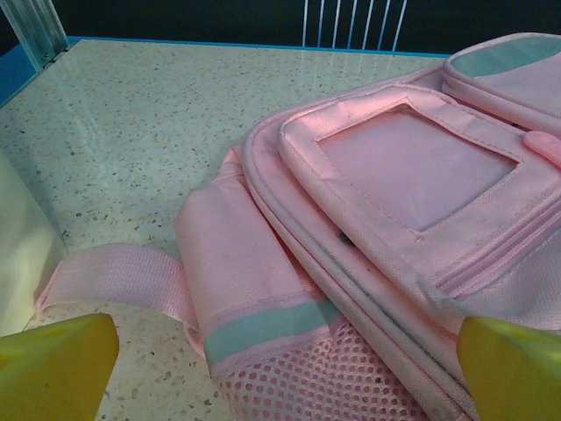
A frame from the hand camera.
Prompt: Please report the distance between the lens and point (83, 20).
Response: Approximately 42.4cm.

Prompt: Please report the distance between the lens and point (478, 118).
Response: Approximately 19.9cm.

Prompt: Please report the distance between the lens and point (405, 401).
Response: Approximately 11.7cm.

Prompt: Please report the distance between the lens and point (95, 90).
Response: Approximately 32.4cm.

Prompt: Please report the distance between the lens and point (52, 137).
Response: Approximately 27.3cm.

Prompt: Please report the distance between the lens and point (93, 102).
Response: Approximately 31.0cm.

